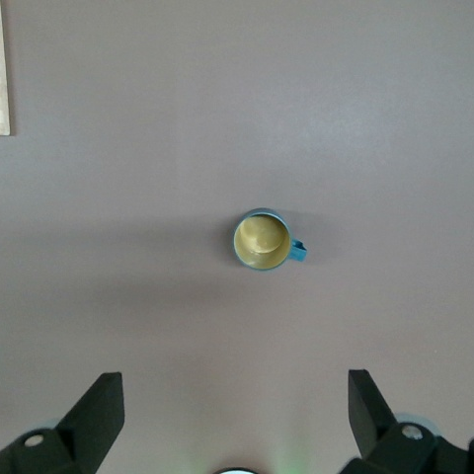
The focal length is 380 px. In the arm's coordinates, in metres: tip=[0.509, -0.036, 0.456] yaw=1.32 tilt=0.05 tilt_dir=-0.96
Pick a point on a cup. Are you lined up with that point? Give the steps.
Cup: pixel (264, 242)
Spot straight below the gripper: (260, 233)
Error right in the picture: about 0.006 m
Error up in the picture: about -0.015 m
Picture right, in the arm's axes = (cos(yaw), sin(yaw)) = (cos(1.32), sin(1.32)) = (0.248, 0.969)
Picture up, in the arm's axes = (-sin(yaw), cos(yaw)) = (-0.969, 0.248)
Move = error right * picture right + error up * picture up = 0.006 * (0.248, 0.969) + (-0.015) * (-0.969, 0.248) = (0.016, 0.002) m
Goal = tip + move = (0.509, -0.036) + (0.016, 0.002) = (0.525, -0.034) m
Length of the move = sqrt(0.016^2 + 0.002^2) = 0.016 m
Lined up (within 0.02 m)? 0.016 < 0.02, so yes
